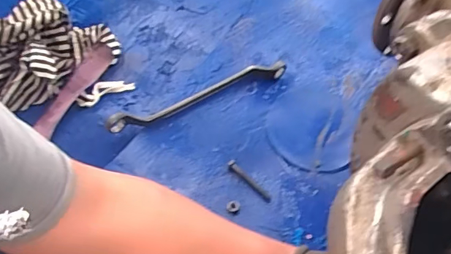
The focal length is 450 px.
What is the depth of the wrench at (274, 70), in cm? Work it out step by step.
Opposite edges: (105, 127), (286, 64)
Physical size parallel to the image plane ≈ 32.8 cm
Apparent size = √((286 - 105)² + (127 - 64)²) = 192 px
Depth = focal length × physical size / apparent size = 450 × 32.8 / 192 = 76.9 cm
